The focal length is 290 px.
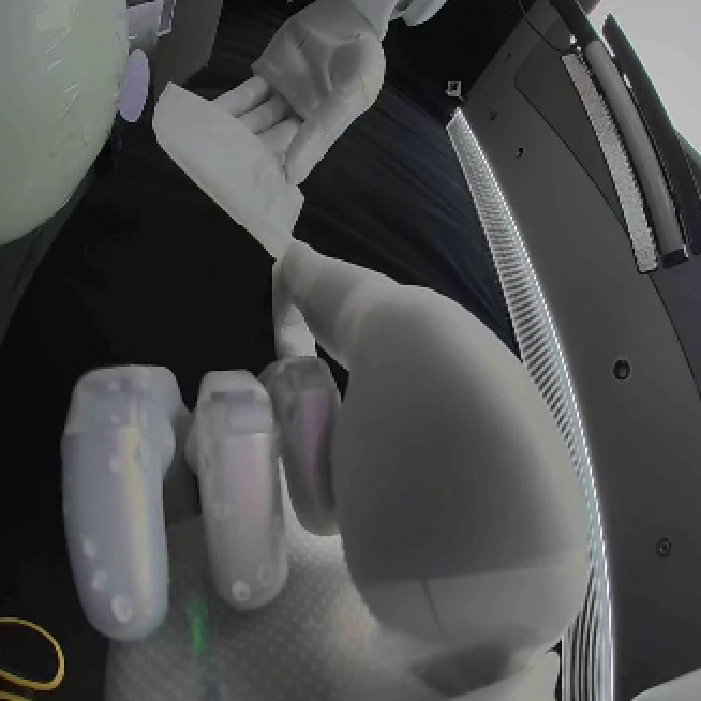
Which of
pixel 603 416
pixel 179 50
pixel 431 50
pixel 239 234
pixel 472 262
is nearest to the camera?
pixel 179 50

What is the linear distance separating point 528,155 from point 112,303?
2667 millimetres

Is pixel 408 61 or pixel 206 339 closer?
pixel 206 339

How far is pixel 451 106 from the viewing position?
2.893m

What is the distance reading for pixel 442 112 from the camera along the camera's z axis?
2.967 m

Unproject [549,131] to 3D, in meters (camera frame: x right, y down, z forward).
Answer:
(1.543, -1.355, 1.675)

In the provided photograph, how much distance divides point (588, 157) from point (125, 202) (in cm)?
244.8

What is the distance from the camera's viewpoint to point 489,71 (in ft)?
7.884

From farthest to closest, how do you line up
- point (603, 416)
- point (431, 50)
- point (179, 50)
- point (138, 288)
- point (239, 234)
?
point (431, 50) → point (603, 416) → point (239, 234) → point (138, 288) → point (179, 50)

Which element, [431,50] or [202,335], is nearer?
[202,335]

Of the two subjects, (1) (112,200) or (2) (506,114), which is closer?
(1) (112,200)

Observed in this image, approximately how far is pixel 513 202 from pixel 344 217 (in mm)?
1633

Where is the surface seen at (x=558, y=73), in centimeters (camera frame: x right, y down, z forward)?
(170.3, -181.6, 157.7)

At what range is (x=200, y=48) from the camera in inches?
16.58

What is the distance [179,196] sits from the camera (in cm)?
74.4

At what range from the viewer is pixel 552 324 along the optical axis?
5.017 feet

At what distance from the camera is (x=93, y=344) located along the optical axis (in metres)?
0.484

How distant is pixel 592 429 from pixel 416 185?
60.67 inches

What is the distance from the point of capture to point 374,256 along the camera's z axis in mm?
1163

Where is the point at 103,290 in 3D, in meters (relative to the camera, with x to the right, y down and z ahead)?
(-0.583, -0.111, 0.532)

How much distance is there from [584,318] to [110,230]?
212.6cm

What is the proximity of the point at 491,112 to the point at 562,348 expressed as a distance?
6.911 feet

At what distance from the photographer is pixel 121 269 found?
1.884ft
